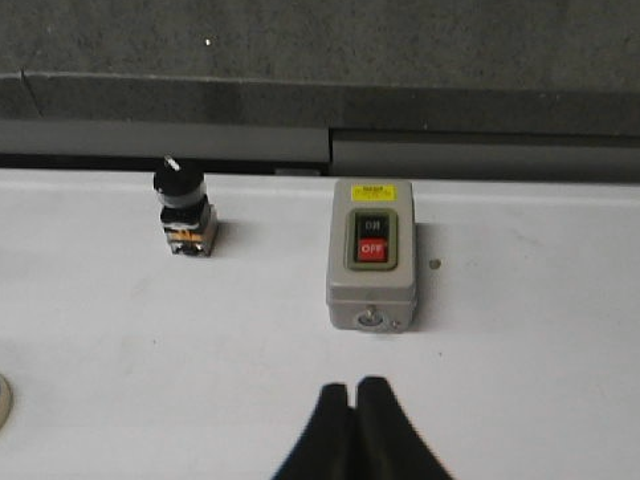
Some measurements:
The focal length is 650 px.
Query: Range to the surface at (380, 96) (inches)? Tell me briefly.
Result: Close to 18.7 in.
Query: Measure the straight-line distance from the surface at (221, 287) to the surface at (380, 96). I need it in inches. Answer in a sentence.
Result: It comes to 7.1 in.
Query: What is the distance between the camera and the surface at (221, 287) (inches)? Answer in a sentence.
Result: I'd estimate 18.7 in.
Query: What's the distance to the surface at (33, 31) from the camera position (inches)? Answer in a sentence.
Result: It's roughly 20.9 in from the lens.
